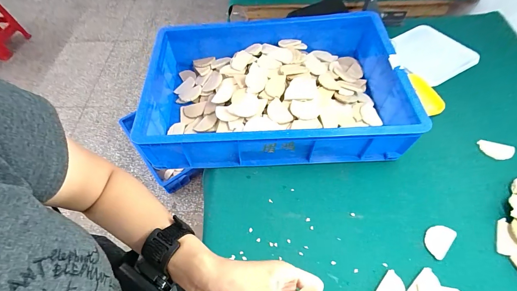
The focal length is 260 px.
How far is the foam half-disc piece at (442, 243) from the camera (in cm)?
50.7
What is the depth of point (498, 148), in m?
0.599
